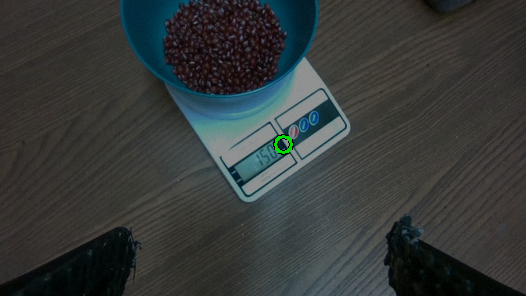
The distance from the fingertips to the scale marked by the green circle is 20.5cm.
